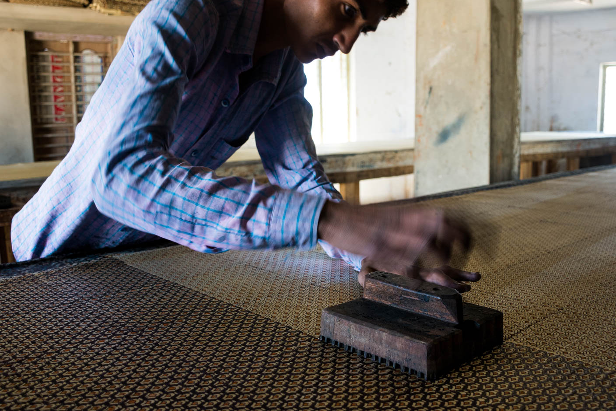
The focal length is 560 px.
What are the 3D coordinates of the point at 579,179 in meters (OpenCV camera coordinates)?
(1.55, -0.15, 3.16)

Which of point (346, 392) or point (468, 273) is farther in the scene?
point (468, 273)

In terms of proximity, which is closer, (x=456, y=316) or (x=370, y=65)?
(x=456, y=316)

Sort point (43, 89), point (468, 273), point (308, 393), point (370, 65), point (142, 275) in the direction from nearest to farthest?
point (308, 393) < point (468, 273) < point (142, 275) < point (43, 89) < point (370, 65)

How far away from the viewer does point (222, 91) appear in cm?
138

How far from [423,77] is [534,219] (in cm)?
217

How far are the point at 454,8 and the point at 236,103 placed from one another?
2.77m

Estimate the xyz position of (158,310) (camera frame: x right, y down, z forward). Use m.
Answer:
(-0.28, 0.20, 1.09)

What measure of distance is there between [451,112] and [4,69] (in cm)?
428

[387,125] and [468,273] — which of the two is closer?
[468,273]

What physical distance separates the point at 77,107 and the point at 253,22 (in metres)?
5.34

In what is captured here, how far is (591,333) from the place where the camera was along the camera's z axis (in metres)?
0.94

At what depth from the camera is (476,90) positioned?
3724 millimetres

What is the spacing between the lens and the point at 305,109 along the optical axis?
5.34ft

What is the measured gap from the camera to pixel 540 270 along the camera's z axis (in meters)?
1.34

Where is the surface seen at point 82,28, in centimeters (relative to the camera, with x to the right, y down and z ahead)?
(-205, -161, 533)

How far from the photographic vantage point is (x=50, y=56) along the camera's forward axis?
5877mm

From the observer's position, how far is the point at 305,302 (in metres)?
1.15

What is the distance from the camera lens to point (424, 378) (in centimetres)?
79

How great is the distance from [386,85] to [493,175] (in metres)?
7.18

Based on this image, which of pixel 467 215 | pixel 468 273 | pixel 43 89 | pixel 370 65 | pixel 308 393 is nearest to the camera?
pixel 308 393

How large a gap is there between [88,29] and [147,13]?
4.83 m

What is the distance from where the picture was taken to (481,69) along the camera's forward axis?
3.68m
